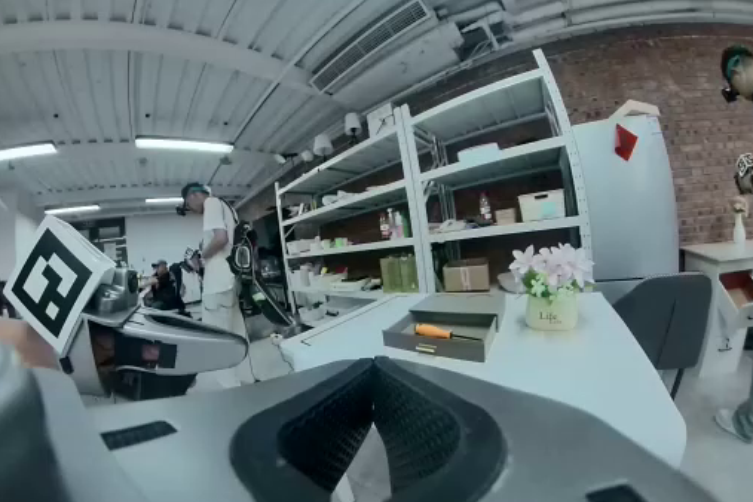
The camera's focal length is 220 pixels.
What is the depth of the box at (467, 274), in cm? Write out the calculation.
Real size ≈ 29.0 cm
Opposite edges: (443, 276), (489, 274)
Size in the image = sqrt((489 - 443)^2 + (276 - 274)^2) = 46 px
Depth = focal length * real size / size in the image = 220 * 29.0 / 46 = 138.7 cm
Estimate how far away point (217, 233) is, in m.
1.37
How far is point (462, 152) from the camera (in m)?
1.27
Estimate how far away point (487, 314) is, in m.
0.49
